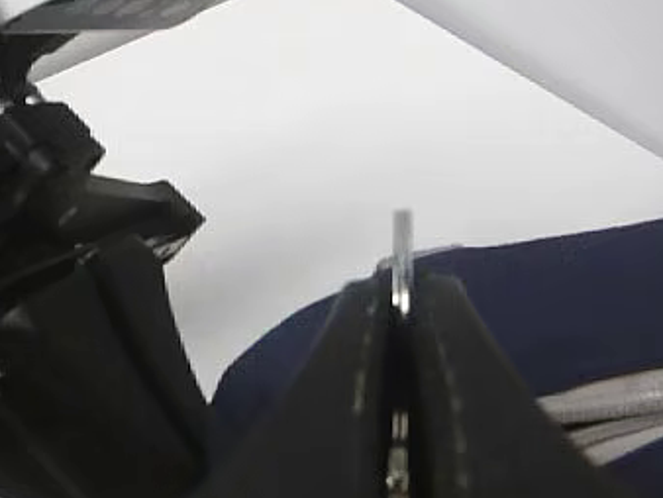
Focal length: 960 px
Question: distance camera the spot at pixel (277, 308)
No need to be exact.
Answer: 549 mm

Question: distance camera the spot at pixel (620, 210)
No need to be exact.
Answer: 560 mm

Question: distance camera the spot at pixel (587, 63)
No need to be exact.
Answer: 616 mm

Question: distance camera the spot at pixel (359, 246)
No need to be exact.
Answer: 575 mm

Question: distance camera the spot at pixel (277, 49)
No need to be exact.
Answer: 748 mm

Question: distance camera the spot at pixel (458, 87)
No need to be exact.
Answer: 677 mm

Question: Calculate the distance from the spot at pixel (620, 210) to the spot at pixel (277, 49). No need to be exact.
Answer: 314 mm

